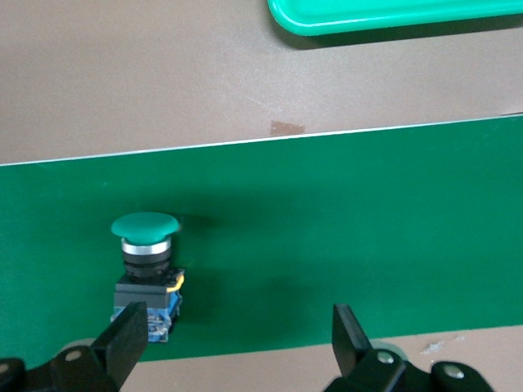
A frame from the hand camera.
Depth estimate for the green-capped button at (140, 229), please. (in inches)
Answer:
About 7.7 in.
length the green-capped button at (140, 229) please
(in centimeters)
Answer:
It measures roughly 4.2 cm.
